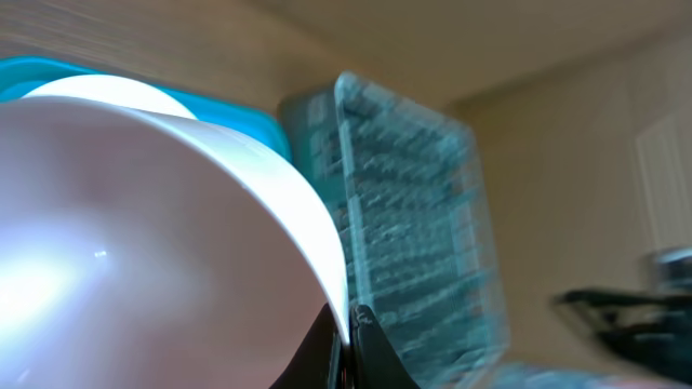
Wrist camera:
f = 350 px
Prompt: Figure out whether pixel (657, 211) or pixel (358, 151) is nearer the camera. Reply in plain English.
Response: It's pixel (358, 151).

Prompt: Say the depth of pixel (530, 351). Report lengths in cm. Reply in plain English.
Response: Roughly 75.8 cm.

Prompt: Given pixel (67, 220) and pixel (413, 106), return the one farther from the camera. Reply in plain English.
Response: My answer is pixel (413, 106).

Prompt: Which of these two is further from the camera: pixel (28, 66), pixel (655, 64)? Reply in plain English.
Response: Pixel (655, 64).

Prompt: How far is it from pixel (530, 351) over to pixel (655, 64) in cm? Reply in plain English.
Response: Around 62.1 cm, point to point.

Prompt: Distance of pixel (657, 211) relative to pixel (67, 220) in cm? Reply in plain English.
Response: approx 83.9 cm

